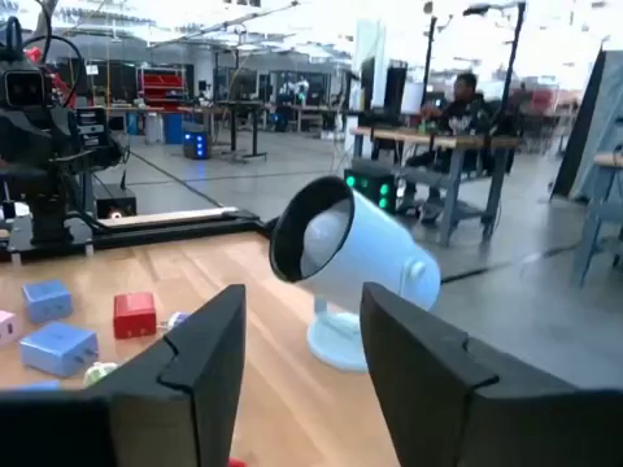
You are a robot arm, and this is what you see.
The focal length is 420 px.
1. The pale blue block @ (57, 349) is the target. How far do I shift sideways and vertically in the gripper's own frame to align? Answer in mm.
Go 208 millimetres left and 187 millimetres down.
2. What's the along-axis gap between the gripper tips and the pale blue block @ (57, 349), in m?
0.233 metres forward.
